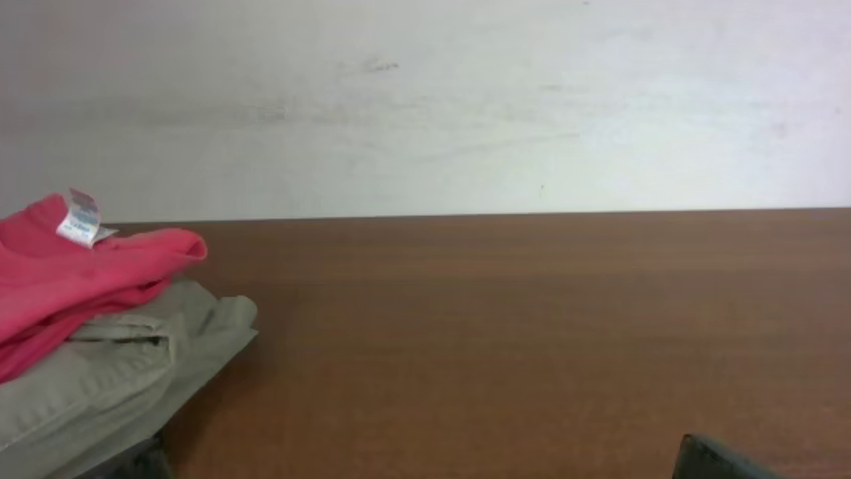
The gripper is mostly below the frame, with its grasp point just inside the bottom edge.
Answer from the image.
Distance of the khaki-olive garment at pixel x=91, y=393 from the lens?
approx. 0.271 metres
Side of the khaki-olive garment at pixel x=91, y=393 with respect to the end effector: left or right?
left
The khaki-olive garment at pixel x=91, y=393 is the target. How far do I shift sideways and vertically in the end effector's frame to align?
0.177 metres to the left, 0.100 metres down
